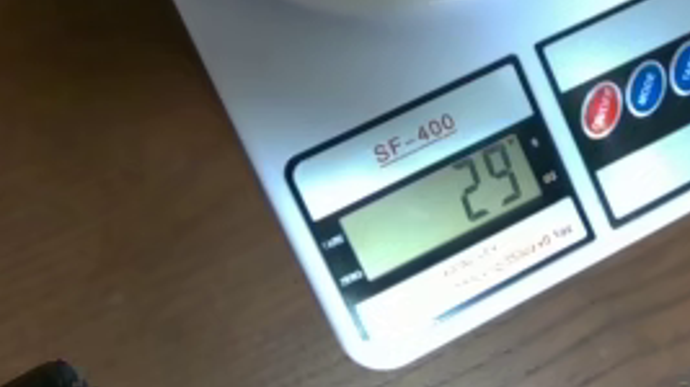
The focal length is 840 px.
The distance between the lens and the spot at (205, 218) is 23.9 centimeters.
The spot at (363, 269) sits 22.2 centimeters from the camera.
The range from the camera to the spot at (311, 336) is 24.0 centimeters.
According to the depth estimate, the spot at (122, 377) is 23.7 centimeters from the camera.
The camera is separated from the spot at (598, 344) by 24.2 centimeters.
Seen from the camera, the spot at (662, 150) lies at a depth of 22.6 centimeters.
